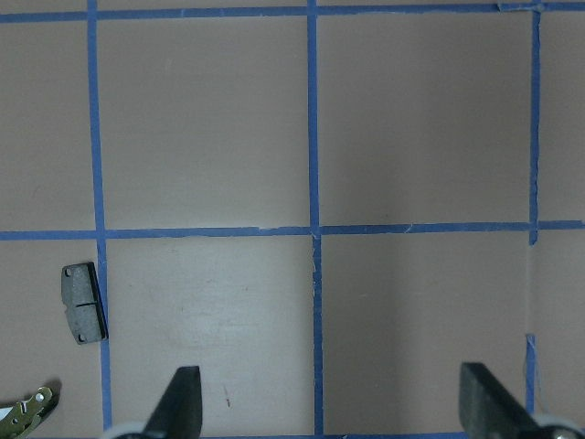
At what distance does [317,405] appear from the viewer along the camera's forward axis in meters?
0.484

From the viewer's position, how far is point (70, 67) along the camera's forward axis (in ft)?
1.525

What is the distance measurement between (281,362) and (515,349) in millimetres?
267

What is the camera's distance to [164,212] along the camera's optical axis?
0.473 m

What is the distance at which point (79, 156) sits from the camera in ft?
1.543

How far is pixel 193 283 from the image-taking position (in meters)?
0.477

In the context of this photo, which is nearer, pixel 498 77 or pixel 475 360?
pixel 498 77

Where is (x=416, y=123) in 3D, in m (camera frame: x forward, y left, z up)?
(0.467, -0.134, 0.107)

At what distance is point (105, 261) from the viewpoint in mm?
476

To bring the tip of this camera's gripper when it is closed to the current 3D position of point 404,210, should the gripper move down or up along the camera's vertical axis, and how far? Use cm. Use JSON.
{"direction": "up", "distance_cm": 6.9}

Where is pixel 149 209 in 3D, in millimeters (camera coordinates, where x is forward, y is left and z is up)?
(473, 162, 13)

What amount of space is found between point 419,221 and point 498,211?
0.292 feet

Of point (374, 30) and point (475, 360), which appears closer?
point (374, 30)

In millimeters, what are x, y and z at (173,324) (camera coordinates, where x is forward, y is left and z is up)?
(480, 138, -117)

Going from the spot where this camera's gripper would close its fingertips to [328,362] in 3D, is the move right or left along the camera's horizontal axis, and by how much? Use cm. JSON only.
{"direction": "right", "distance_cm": 2.6}

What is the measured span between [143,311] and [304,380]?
19.9cm

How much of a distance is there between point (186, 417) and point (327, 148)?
0.375m

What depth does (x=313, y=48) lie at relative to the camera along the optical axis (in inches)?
18.23

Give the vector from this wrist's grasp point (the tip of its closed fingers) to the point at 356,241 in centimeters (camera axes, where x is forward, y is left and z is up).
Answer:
(31.4, -5.7, 3.4)

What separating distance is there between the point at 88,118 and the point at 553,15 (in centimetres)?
52.2

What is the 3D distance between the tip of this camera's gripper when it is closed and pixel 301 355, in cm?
33.5

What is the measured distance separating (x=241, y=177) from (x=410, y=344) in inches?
10.53

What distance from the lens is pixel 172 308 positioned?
1.572 feet

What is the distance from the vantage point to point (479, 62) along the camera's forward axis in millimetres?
463
